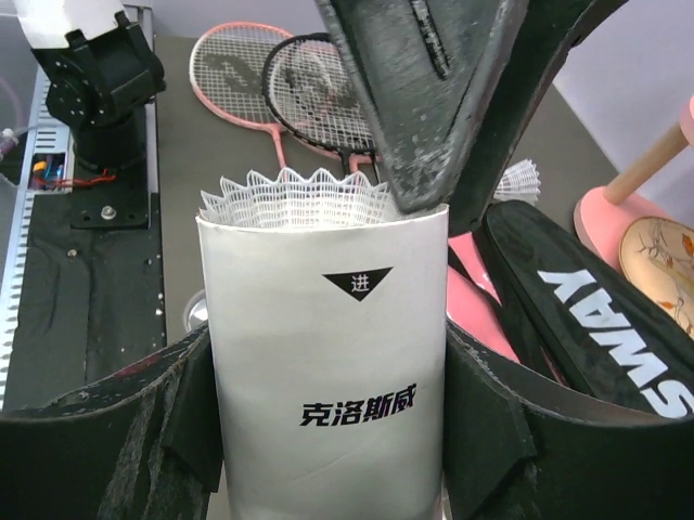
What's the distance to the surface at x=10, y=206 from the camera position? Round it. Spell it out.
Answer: forty centimetres
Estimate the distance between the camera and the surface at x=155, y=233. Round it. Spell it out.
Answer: forty-three centimetres
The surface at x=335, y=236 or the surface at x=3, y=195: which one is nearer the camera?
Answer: the surface at x=335, y=236
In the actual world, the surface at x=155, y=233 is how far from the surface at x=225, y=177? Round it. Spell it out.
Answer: eleven centimetres
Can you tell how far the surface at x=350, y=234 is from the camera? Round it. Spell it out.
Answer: eight centimetres
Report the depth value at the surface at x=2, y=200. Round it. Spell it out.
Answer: forty-one centimetres
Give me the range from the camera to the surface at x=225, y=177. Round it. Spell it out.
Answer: forty-nine centimetres
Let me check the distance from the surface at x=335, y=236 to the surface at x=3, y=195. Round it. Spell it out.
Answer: forty-seven centimetres
